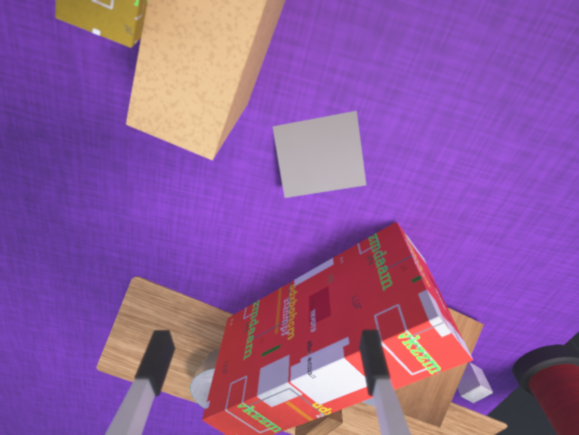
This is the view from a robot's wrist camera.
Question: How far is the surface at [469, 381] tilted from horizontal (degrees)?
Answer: 90

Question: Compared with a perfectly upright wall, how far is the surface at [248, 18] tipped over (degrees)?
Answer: 90

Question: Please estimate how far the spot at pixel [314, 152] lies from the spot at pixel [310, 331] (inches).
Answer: 6.6

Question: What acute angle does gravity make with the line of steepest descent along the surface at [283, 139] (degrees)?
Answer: 68

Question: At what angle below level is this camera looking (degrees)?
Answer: 58

